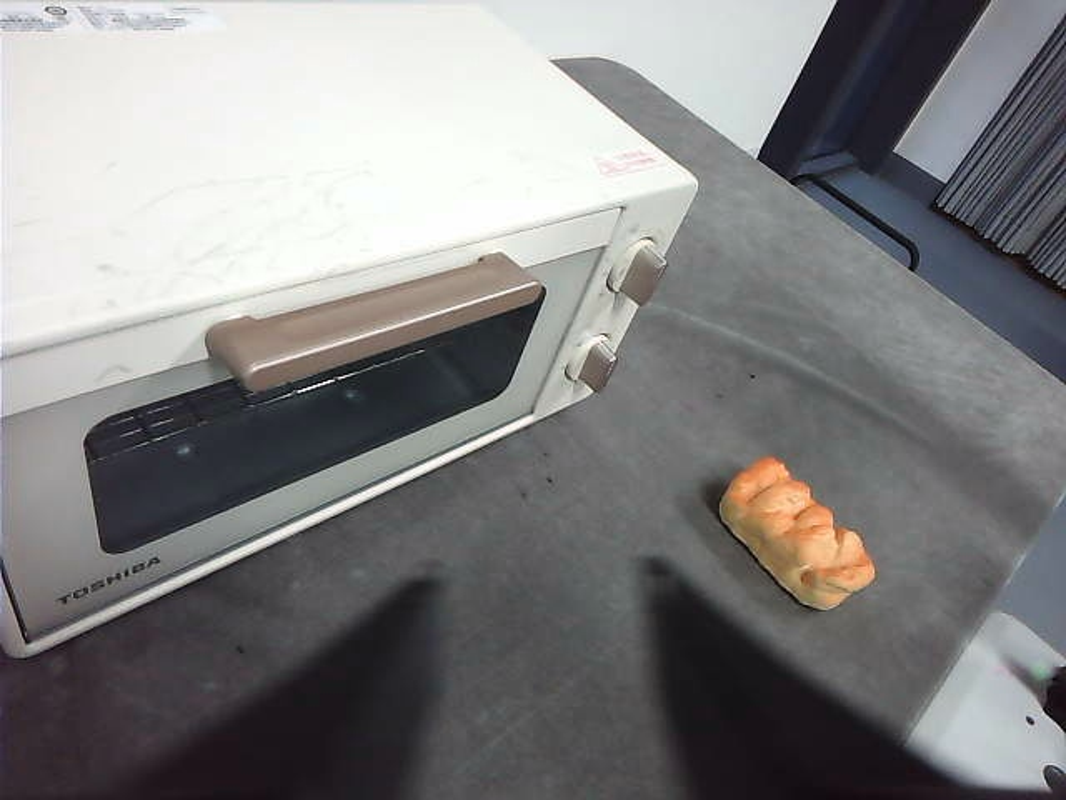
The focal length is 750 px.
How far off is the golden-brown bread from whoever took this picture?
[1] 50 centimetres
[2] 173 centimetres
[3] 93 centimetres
1
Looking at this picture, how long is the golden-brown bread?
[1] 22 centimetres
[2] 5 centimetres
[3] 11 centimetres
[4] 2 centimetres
3
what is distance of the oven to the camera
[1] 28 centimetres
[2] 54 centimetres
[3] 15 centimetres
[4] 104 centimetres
1
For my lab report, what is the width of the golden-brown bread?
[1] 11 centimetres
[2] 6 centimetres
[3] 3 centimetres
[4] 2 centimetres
2
